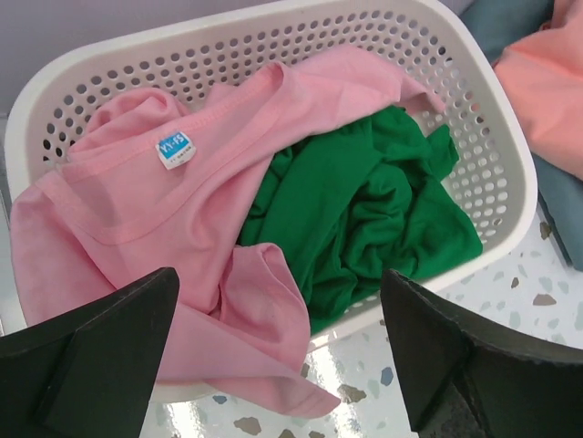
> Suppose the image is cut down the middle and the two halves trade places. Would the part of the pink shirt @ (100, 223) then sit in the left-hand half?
No
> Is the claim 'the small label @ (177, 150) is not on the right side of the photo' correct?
Yes
